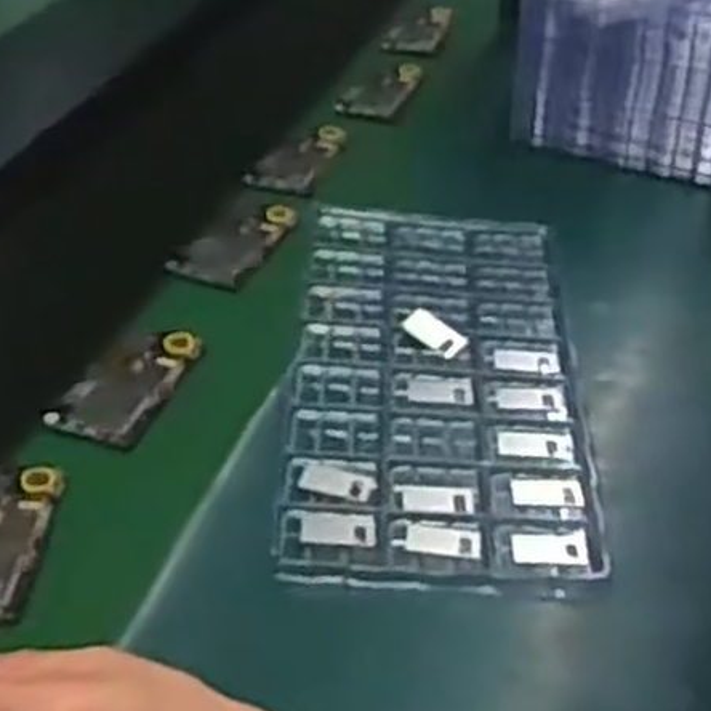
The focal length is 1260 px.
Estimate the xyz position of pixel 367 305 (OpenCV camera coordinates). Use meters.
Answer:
(0.009, -0.037, 0.926)

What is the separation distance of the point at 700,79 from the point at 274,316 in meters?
0.42

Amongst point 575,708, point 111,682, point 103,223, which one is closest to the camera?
point 111,682

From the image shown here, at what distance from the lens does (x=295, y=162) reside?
43.84 inches

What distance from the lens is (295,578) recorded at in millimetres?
724

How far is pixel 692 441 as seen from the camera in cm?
79.5

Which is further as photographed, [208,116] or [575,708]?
[208,116]

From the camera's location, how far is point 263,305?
0.94m

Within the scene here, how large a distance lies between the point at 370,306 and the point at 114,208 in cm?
26.3

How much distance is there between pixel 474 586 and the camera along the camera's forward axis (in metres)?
0.73

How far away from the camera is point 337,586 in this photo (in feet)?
2.37

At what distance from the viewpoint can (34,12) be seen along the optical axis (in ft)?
4.87

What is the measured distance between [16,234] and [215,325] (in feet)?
0.65

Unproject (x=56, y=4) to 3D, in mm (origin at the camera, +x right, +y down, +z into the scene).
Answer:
(-352, -415, 1503)

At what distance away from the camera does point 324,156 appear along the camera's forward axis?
1150 mm

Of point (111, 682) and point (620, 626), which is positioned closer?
point (111, 682)

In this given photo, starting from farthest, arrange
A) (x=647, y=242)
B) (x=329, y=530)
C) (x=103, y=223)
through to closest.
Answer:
(x=647, y=242)
(x=103, y=223)
(x=329, y=530)

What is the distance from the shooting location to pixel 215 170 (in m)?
1.12

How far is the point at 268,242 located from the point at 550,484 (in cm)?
33.5

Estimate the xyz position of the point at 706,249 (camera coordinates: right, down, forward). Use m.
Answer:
(0.323, -0.098, 1.151)

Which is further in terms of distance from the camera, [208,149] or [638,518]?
[208,149]

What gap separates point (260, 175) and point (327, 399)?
32.0cm

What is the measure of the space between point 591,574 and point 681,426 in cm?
13.5
